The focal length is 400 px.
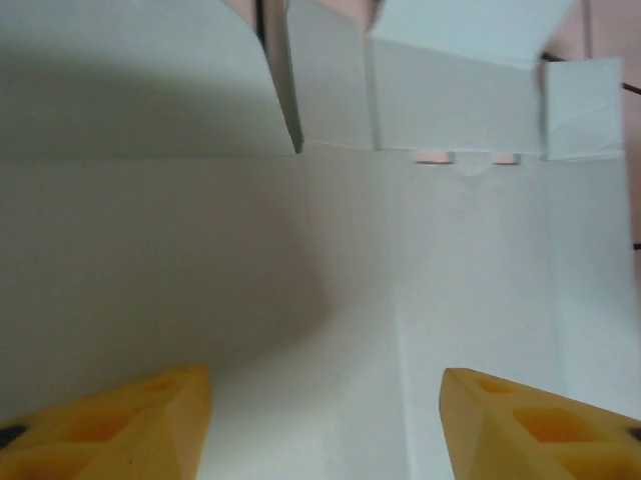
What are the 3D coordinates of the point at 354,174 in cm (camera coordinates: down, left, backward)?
(-2.3, -1.2, -13.4)

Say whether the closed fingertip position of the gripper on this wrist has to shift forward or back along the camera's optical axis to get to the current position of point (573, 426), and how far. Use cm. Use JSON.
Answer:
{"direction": "back", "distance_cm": 2.5}

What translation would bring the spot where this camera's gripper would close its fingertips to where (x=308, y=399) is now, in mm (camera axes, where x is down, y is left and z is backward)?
(15, 4, -29)

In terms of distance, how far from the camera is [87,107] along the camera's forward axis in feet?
0.31

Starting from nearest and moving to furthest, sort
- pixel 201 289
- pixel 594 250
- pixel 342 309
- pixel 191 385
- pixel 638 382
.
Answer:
pixel 191 385
pixel 201 289
pixel 342 309
pixel 594 250
pixel 638 382

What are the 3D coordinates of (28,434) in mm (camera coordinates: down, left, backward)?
(30, 46, -62)

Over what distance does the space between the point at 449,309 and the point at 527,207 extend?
0.07 metres

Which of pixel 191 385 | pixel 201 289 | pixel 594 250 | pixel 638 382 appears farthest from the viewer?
pixel 638 382

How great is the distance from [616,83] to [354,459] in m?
0.23

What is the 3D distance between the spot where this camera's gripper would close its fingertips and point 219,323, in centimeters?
3.5

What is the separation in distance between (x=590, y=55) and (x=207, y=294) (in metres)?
0.25

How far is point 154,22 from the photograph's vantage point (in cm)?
10.3

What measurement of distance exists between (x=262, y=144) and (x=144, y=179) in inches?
1.38

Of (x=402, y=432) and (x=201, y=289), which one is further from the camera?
(x=402, y=432)

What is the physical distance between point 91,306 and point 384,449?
10.5 centimetres

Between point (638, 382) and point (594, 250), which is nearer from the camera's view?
point (594, 250)

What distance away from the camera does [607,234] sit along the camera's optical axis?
0.23m

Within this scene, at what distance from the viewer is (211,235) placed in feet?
0.36

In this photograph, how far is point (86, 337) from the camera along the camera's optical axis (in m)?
0.09

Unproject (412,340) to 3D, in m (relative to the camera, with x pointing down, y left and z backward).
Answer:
(0.036, -0.034, -0.146)

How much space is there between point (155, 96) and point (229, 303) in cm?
5.8

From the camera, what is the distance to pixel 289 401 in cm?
11.9

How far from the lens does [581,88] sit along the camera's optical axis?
0.671ft

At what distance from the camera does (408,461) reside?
143 millimetres

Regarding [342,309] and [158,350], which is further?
[342,309]

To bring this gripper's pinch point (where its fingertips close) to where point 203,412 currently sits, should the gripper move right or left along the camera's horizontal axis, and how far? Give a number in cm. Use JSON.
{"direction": "left", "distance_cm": 2.8}

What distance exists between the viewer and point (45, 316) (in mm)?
89
